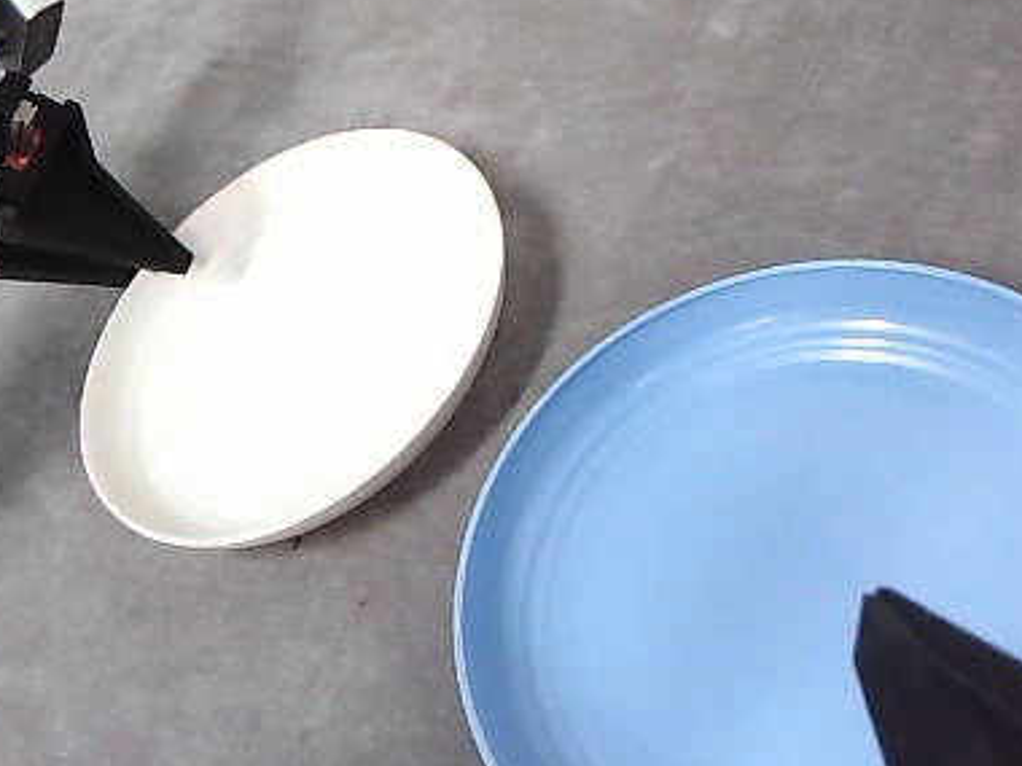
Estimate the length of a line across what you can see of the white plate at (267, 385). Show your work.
Actual span ≈ 19.4 cm
Edge pixels: (120, 516), (472, 165)
Span in pixels = √((472 - 120)² + (516 - 165)²) = 497 px
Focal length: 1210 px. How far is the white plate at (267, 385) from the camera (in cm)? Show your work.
Distance = focal length · actual span / span in pixels = 1210 · 19.4 / 497 = 47.2 cm
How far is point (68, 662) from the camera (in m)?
0.47
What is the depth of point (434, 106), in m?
0.56
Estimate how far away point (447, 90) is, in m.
0.56
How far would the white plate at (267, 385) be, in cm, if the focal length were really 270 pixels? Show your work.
Distance = focal length · actual span / span in pixels = 270 · 19.4 / 497 = 10.5 cm
